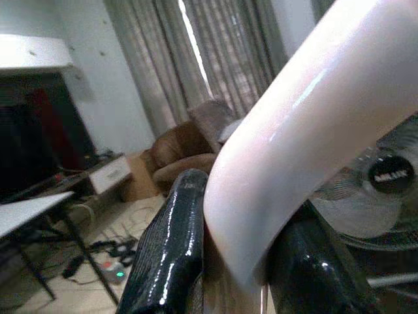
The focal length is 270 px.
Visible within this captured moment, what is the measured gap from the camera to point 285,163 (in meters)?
0.058

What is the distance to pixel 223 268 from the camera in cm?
6.5

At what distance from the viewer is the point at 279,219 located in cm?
6.1

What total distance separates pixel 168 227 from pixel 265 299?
0.124 feet

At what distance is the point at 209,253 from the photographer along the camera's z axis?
65 mm

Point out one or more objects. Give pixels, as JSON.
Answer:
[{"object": "white grip", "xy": [295, 130]}]

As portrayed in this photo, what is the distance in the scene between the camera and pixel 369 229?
678 mm

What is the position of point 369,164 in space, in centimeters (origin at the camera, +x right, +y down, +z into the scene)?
(38.4, 2.5, 63.3)

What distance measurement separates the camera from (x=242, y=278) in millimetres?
66

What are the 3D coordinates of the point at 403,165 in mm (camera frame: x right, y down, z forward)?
(448, 27, 610)

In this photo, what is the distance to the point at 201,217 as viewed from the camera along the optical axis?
62 mm

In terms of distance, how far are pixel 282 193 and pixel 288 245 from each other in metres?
0.011

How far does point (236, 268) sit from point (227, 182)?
0.072 feet

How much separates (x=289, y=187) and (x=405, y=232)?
79.2 centimetres

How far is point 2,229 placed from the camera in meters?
1.020
